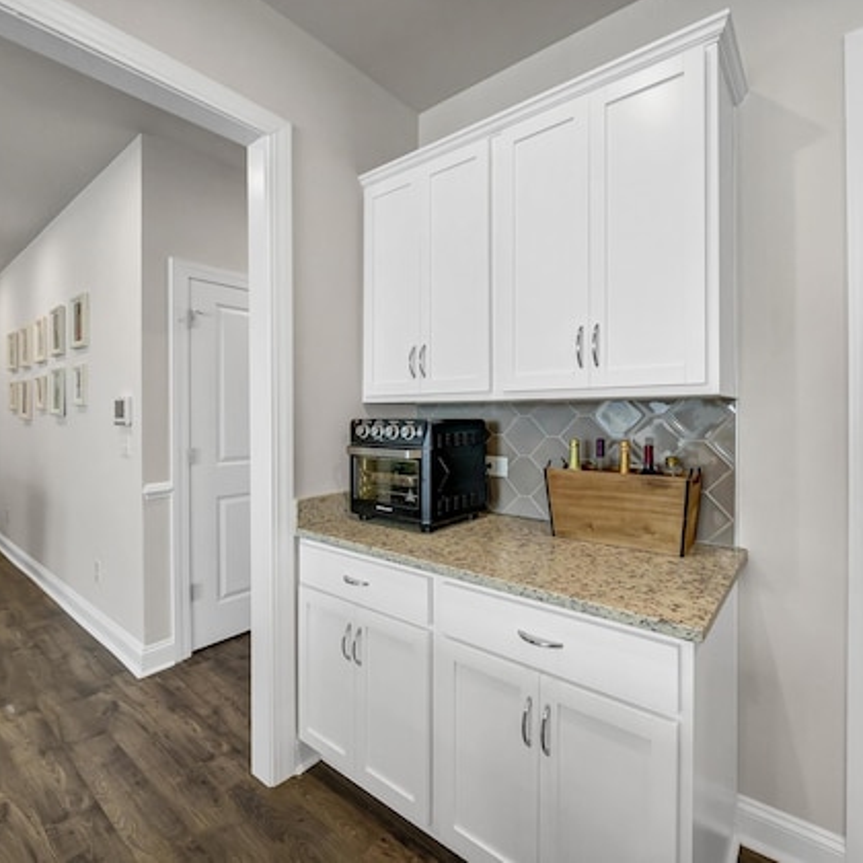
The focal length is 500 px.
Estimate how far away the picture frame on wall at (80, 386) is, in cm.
321.3
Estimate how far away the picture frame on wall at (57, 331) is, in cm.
353.5
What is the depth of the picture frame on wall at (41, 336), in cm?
387.1
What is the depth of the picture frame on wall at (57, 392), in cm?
355.2
